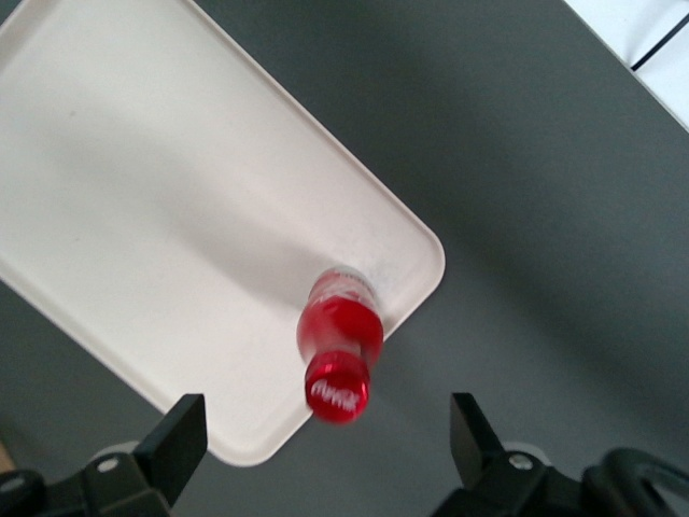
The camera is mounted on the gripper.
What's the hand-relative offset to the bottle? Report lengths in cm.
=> 0.5 centimetres right, 0.8 centimetres up, 6.6 centimetres forward
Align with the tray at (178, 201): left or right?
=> left
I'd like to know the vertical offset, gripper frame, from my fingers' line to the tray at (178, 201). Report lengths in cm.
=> 7.6 centimetres up
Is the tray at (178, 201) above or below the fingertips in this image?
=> above
